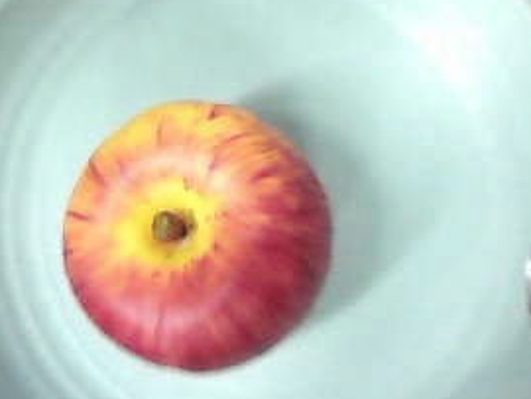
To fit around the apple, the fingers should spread 6.4 centimeters.
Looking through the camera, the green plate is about 28.1 centimeters away.
